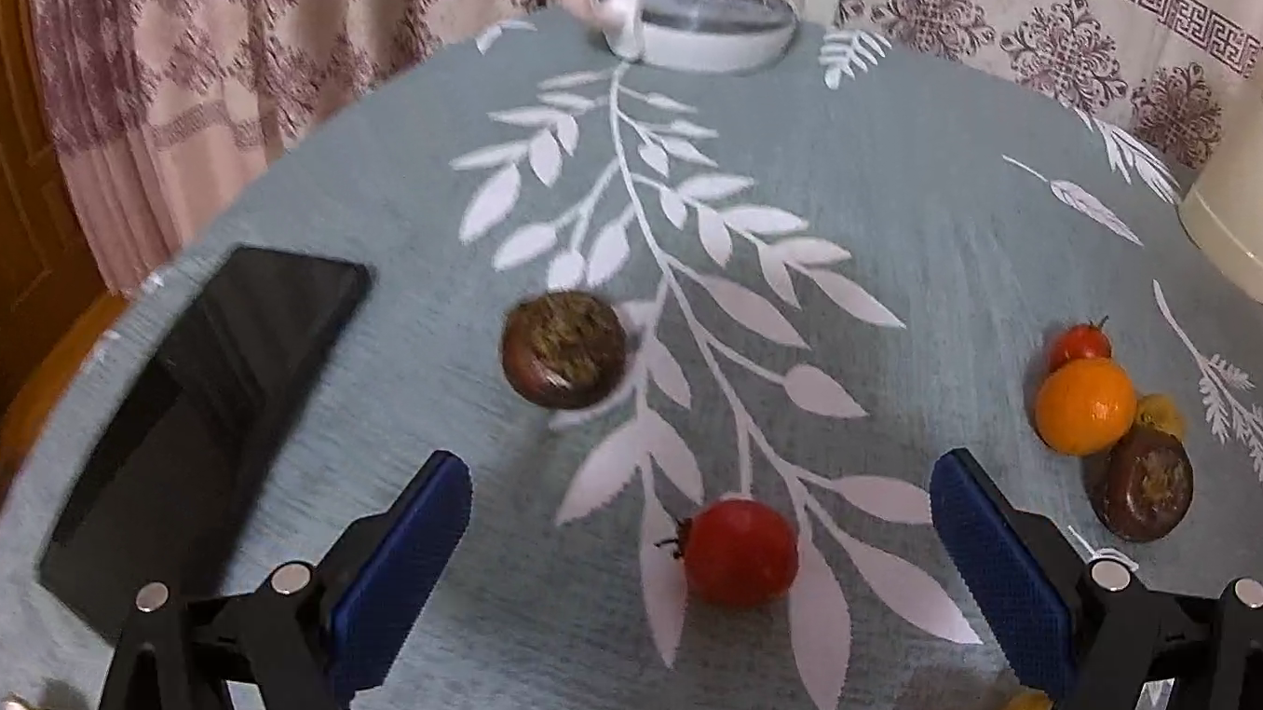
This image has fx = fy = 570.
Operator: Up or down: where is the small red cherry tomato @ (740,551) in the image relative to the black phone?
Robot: Down.
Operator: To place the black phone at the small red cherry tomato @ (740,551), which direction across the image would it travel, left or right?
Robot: Right.
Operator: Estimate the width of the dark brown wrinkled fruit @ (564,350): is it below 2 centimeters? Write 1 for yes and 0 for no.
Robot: 0
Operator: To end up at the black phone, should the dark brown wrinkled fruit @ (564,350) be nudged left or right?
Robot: Left.
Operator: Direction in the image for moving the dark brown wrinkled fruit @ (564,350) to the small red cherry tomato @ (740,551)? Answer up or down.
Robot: Down.
